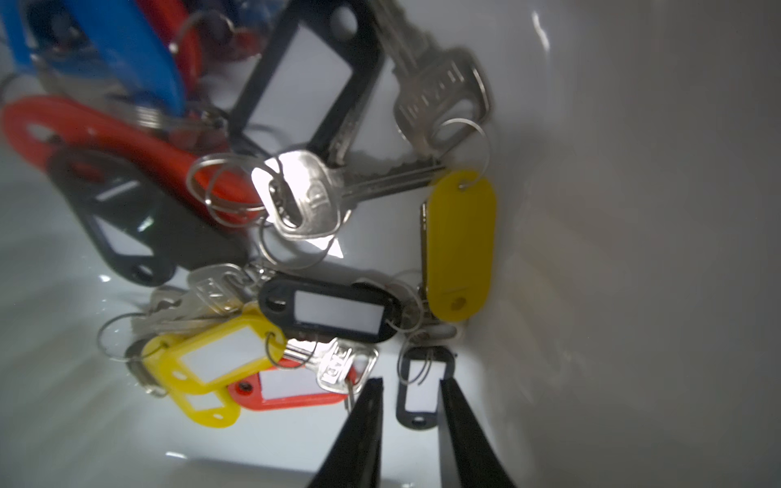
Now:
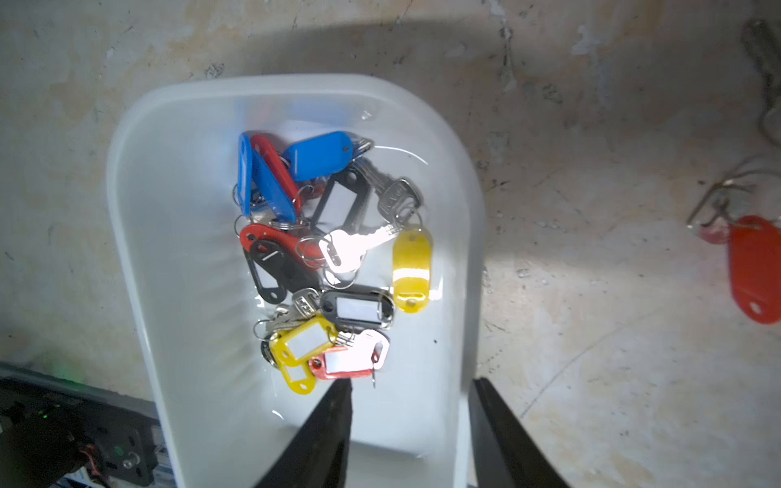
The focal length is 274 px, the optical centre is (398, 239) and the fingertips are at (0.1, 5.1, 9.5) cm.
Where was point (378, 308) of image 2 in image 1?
[377, 313]
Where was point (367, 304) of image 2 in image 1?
[356, 307]
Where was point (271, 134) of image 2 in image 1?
out of view
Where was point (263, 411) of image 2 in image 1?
[146, 450]
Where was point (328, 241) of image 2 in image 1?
[274, 172]
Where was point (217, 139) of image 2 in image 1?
out of view
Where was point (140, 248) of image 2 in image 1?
out of view
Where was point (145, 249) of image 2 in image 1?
out of view
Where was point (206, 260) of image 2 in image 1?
out of view
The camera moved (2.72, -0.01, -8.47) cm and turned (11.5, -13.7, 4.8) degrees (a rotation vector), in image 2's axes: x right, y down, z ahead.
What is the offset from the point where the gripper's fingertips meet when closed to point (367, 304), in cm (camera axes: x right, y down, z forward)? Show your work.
Same point in image 1: (356, 307)
Lens distortion: small
With the camera's turn undone = (356, 307) rotated by (-11.5, 13.7, -4.8) degrees = (430, 370)
Shift in y = 370 − 304 = 66 px
Pixels from centre = 370 − 239 = 131 px
Depth = (focal length × move down − pixels from centre × move ahead) ÷ shift = (274 × (-0.01) − 131 × (-8.47)) ÷ 66 = (-2.74 − (-1109.57)) ÷ 66 = 1106.83 ÷ 66 = 16.8 cm
Right of the camera ≈ -1.9 cm
Down from the camera ≈ 3.8 cm
Offset = (right, down, depth) − fingertips = (-1.9, 3.8, 16.8) − (0.1, 5.1, 9.5) = (-2.0, -1.3, 7.3) cm
Between the fingers? no
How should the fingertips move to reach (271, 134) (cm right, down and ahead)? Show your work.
Same point in image 1: out of view, so can't triangulate
Estimated depth ≈ 15.5 cm
Right of the camera ≈ -7.3 cm
Down from the camera ≈ -5.6 cm
Offset = (right, down, depth) − fingertips = (-7.3, -5.6, 15.5) − (0.1, 5.1, 9.5) = (-7.4, -10.7, 6.0) cm
Between the fingers? no
